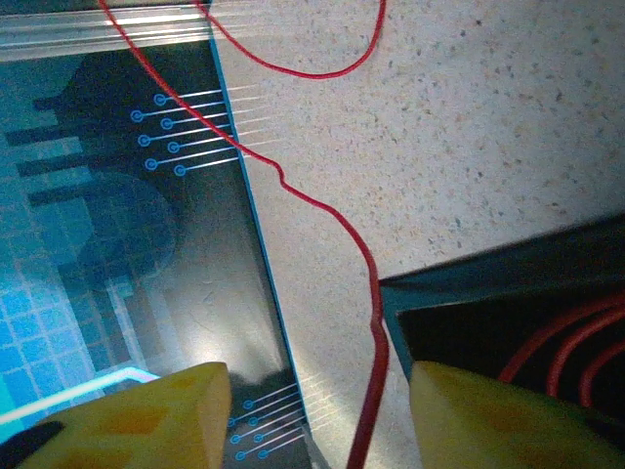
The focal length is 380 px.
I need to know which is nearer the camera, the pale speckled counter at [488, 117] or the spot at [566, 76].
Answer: spot at [566, 76]
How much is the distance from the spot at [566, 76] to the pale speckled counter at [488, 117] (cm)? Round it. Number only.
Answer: 3
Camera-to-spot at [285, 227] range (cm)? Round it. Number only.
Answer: 47
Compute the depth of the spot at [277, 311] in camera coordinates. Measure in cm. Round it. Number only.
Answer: 69
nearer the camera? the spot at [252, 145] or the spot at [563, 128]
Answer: spot at [563, 128]
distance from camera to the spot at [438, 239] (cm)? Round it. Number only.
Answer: 21
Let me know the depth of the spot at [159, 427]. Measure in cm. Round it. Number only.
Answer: 6
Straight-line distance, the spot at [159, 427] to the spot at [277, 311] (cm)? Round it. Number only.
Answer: 64
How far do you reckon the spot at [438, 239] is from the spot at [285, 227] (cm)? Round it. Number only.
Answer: 28
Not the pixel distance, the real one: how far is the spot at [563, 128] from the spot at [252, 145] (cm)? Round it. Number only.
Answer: 42
